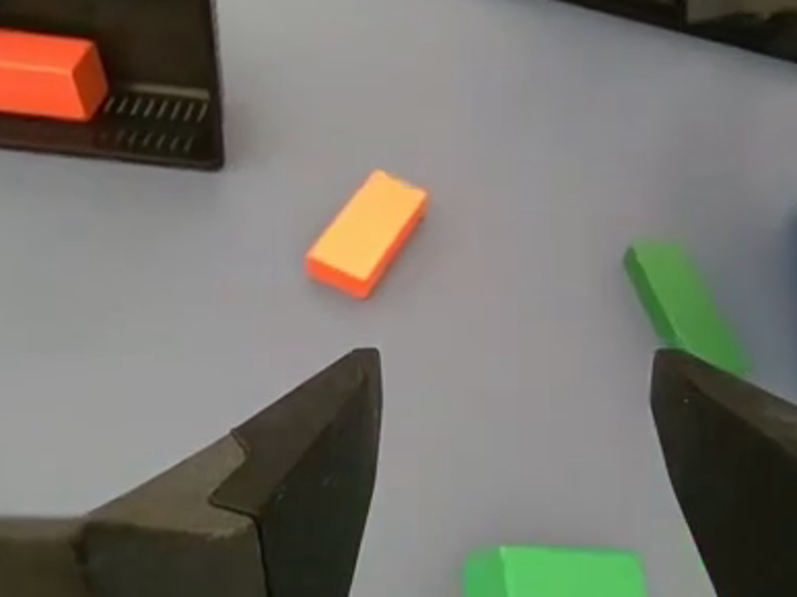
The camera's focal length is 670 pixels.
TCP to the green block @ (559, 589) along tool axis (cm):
7.7
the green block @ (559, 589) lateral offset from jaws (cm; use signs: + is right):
+2.4
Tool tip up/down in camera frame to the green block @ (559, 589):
down
